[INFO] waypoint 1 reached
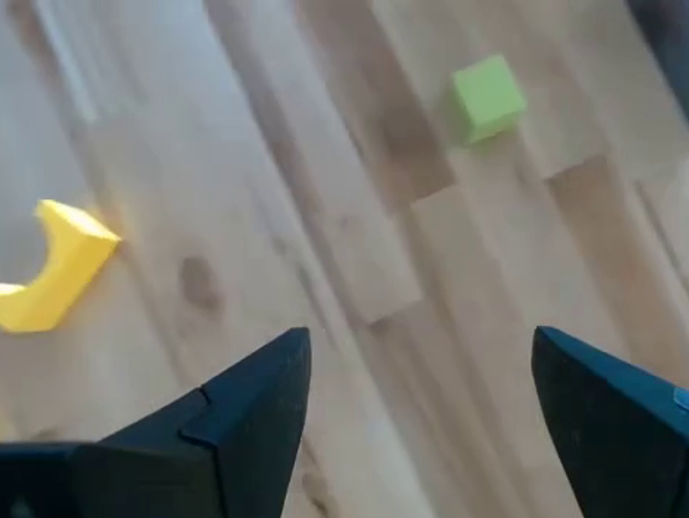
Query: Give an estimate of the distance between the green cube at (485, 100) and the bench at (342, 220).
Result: Roughly 0.097 metres.
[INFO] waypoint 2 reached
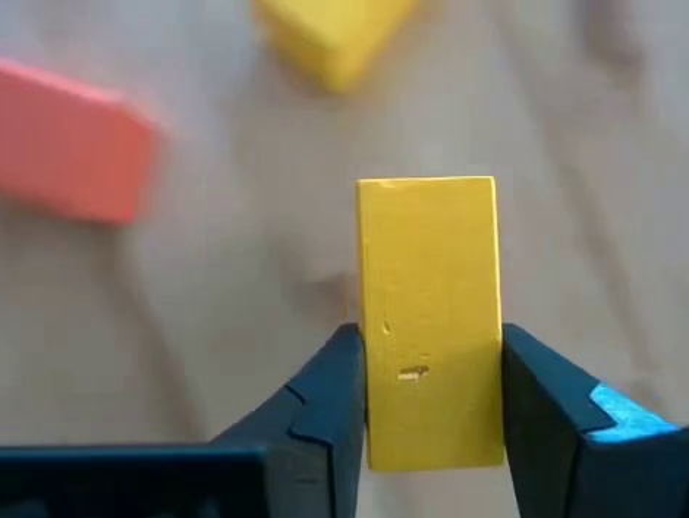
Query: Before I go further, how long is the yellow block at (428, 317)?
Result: Roughly 0.057 metres.
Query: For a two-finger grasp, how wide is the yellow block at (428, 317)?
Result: Roughly 0.028 metres.
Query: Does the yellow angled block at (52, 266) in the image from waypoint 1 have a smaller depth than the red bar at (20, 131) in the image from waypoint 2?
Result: Nope.
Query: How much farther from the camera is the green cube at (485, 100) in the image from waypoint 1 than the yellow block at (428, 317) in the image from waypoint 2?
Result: 0.147 metres.
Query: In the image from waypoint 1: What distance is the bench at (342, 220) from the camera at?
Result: Roughly 0.262 metres.
